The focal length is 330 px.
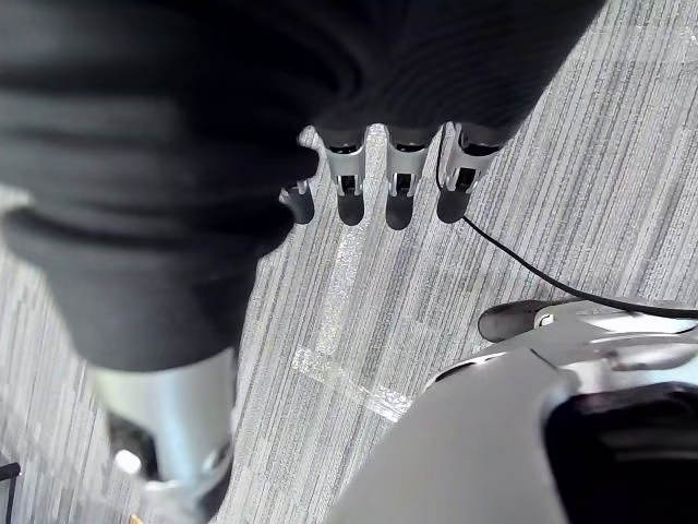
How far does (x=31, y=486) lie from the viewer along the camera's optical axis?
1.072m

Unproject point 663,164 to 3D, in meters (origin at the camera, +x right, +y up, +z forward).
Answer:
(0.448, 0.153, 0.449)

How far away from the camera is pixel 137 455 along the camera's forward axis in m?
0.065

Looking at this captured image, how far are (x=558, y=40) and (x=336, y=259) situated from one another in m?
0.588

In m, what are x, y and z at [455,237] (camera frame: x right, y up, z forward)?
(0.193, 0.063, 0.554)

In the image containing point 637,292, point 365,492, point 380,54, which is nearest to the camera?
point 380,54

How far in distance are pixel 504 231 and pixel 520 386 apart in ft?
1.514

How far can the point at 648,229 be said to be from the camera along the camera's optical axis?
1.502 feet

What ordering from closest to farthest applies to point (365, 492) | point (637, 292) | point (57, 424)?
point (365, 492)
point (637, 292)
point (57, 424)

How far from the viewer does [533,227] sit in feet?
1.665

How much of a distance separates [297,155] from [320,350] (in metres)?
0.618

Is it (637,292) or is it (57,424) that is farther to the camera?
(57,424)

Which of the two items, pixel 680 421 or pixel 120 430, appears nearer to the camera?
pixel 120 430

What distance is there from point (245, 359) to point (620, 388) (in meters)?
0.709

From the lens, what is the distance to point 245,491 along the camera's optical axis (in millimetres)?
720

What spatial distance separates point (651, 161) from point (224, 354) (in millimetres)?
625

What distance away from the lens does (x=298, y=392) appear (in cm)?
67.2

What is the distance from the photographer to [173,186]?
48 mm

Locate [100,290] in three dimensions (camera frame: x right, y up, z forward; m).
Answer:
(-0.038, -0.003, 0.053)

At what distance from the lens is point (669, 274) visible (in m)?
0.442

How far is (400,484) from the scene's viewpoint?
0.091m

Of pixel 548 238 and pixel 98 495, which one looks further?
pixel 98 495
